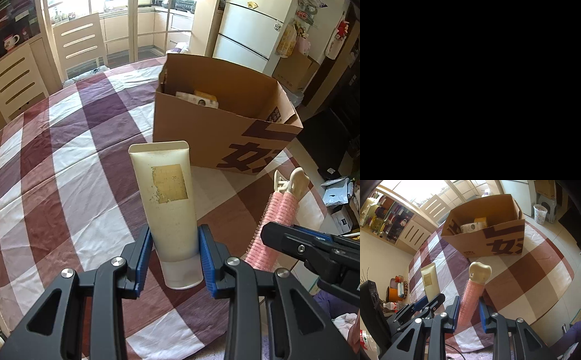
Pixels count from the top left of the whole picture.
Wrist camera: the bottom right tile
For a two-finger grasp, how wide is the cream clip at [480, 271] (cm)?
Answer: The cream clip at [480, 271] measures 3cm across.
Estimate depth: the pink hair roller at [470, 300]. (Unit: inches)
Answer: The pink hair roller at [470, 300] lies at roughly 4in from the camera.
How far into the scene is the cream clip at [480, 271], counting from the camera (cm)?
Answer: The estimated depth of the cream clip at [480, 271] from the camera is 10cm.
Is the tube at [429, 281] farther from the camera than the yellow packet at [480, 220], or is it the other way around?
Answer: Checking the tube at [429, 281] against the yellow packet at [480, 220], the farther from the camera turns out to be the yellow packet.
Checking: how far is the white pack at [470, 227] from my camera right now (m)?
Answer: The camera sees the white pack at [470, 227] at a depth of 0.25m.
